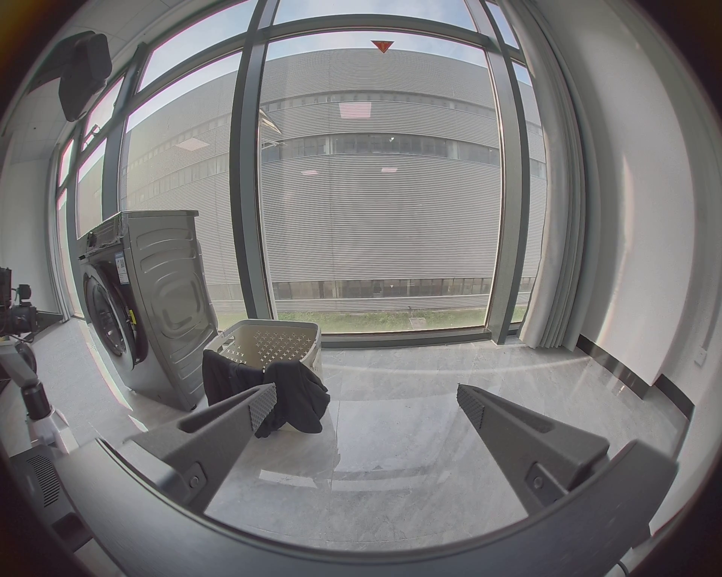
the point at <425, 260> distance from lens (centimeters): 105.7
the point at <337, 260> camera distance (centimeters): 105.0
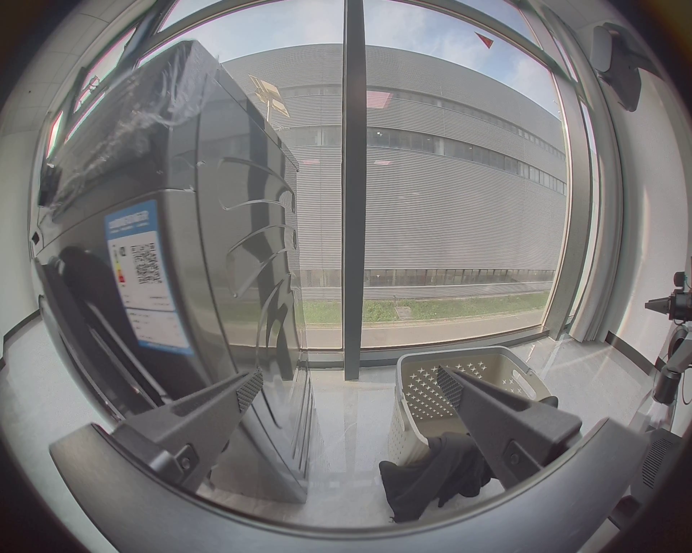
the point at <376, 351> distance from lens (centimeters): 90.8
the point at <453, 413> camera distance (centimeters): 52.2
